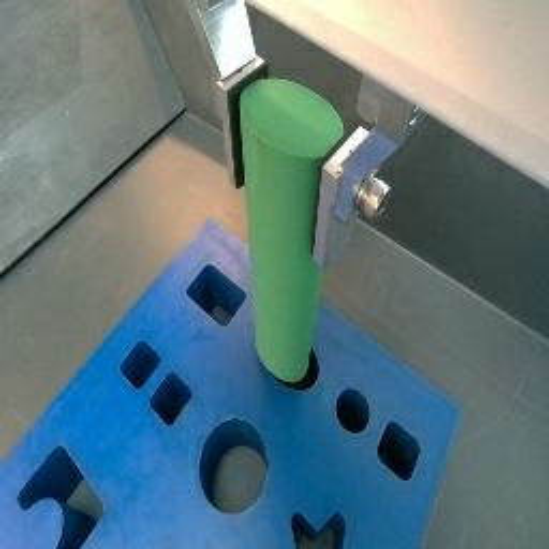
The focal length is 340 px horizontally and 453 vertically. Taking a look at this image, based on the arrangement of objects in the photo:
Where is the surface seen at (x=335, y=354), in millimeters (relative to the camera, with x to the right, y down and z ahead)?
(49, 44, 242)

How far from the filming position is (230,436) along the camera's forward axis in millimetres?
243

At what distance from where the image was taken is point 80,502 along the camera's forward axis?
0.797 ft

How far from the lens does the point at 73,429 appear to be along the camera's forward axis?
0.728 ft

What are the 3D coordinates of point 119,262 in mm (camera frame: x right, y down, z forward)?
(-155, -9, 346)

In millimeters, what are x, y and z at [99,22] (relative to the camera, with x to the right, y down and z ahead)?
(-208, -233, 408)

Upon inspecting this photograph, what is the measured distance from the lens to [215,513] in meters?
0.198

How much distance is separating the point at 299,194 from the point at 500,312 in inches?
11.24

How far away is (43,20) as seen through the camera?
374 millimetres

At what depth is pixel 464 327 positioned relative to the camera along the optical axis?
304 millimetres

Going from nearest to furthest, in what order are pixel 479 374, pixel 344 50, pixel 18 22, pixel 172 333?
pixel 344 50 < pixel 172 333 < pixel 479 374 < pixel 18 22

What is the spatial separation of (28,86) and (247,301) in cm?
31.7

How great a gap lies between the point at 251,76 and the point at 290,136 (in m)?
0.029

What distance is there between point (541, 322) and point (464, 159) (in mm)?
131

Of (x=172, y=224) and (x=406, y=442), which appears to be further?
(x=172, y=224)

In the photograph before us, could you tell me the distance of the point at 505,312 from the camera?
1.013ft

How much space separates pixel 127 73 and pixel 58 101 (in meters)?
0.087

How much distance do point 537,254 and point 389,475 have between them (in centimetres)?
19.4

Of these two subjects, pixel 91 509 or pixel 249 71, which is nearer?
pixel 249 71

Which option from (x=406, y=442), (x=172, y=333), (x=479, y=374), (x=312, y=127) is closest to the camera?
(x=312, y=127)

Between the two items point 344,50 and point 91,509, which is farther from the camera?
point 91,509

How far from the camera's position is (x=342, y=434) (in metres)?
0.217

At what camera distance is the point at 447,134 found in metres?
0.280
